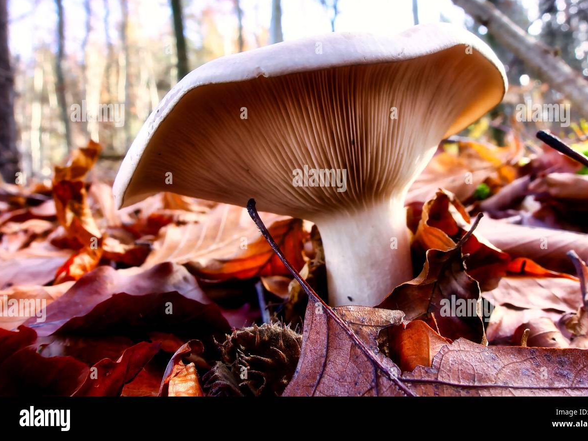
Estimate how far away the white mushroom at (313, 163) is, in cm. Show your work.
Opposite edges: (130, 146), (412, 274)
Physical span ≈ 7.5 cm
Span in the image = sqrt((412 - 130)^2 + (274 - 146)^2) = 310 px
Focal length ≈ 470 px
Distance from the camera = focal length * physical span / span in the image = 470 * 7.5 / 310 = 11.4 cm
